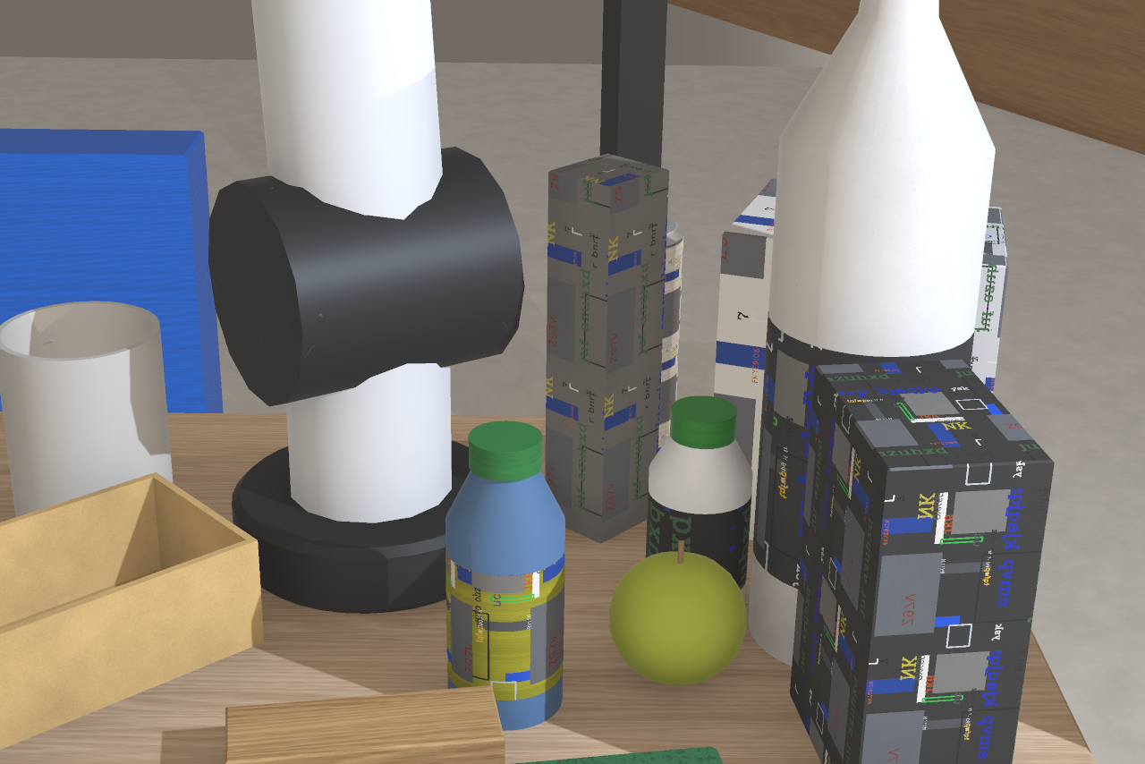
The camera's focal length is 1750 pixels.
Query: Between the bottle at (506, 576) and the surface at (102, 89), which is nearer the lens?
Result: the bottle at (506, 576)
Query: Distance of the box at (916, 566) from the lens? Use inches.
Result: about 24.9 in
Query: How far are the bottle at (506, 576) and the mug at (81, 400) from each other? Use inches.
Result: about 9.4 in
